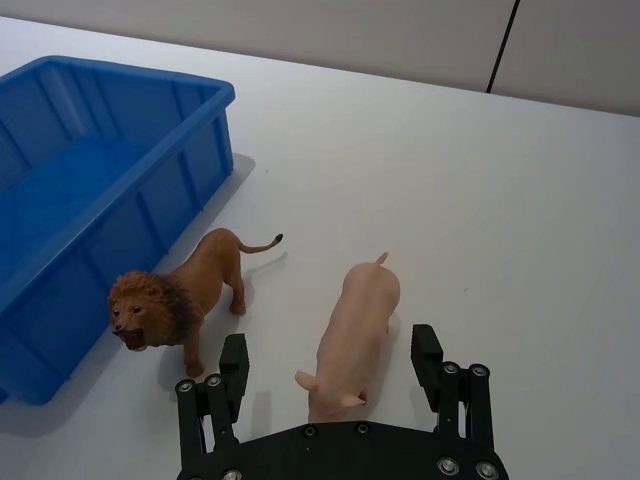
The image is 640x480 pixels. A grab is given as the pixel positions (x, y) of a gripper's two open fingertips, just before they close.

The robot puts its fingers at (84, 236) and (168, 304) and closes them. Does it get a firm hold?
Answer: No

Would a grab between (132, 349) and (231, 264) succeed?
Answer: No

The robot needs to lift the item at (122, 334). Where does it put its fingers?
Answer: [[133, 268], [241, 342]]

